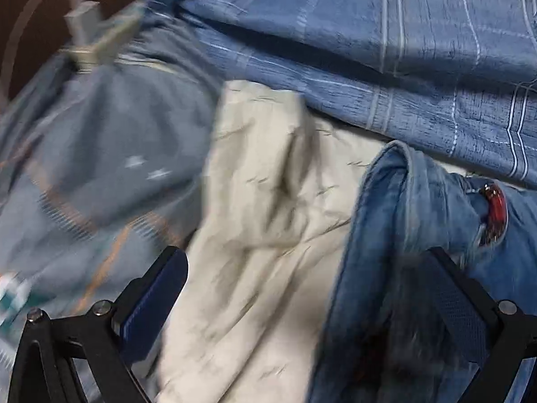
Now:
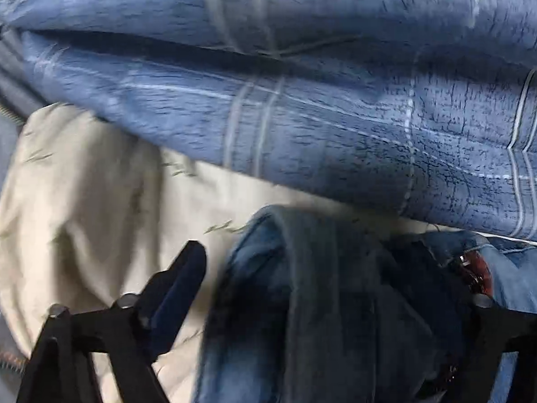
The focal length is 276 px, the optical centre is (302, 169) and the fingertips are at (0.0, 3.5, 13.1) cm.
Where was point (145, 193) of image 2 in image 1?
[312, 141]
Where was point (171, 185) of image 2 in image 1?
[324, 140]
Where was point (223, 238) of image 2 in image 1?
[357, 167]
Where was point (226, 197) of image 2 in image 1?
[355, 149]
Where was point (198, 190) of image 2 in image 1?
[339, 144]
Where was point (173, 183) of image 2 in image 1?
[325, 139]
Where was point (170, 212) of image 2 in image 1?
[325, 154]
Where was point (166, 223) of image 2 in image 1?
[323, 159]
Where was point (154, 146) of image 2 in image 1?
[314, 117]
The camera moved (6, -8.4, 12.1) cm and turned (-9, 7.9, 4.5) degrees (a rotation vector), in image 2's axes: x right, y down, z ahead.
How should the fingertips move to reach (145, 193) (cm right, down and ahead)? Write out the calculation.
Match in image 1: (312, 141)
Lens distortion: too large to triangulate
Depth ≈ 13.9 cm
Right of the camera ≈ -9.0 cm
Down from the camera ≈ 1.4 cm
Offset = (right, down, depth) - fingertips = (-9.0, 1.4, 13.9) - (0.0, 3.5, 13.1) = (-9.0, -2.1, 0.8) cm
Between the fingers? no
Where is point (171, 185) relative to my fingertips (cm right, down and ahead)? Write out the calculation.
Match in image 1: (324, 140)
Lens distortion: too large to triangulate
Depth ≈ 14.8 cm
Right of the camera ≈ -7.6 cm
Down from the camera ≈ 0.9 cm
Offset = (right, down, depth) - fingertips = (-7.6, 0.9, 14.8) - (0.0, 3.5, 13.1) = (-7.6, -2.6, 1.7) cm
Between the fingers? no
